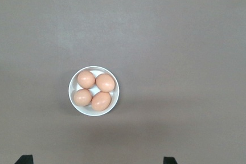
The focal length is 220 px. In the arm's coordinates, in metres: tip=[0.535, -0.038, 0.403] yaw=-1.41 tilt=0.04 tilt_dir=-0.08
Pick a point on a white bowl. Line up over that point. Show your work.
White bowl: pixel (70, 93)
Going straight down, the gripper lands at: (107, 95)
Offset right in the picture ≈ -0.086 m
Offset up in the picture ≈ 0.006 m
Picture right, in the arm's axes = (cos(yaw), sin(yaw)) = (cos(-1.41), sin(-1.41)) = (0.160, -0.987)
Picture up, in the arm's axes = (-sin(yaw), cos(yaw)) = (0.987, 0.160)
Move = offset right · picture right + offset up · picture up = -0.086 · (0.160, -0.987) + 0.006 · (0.987, 0.160) = (-0.008, 0.086) m
Target = tip + move = (0.535, -0.038) + (-0.008, 0.086) = (0.527, 0.048) m
Distance to move = √((-0.008)² + 0.086²) = 0.086 m
Lined up before moving (within 0.02 m)? 0.086 ≥ 0.02, so no
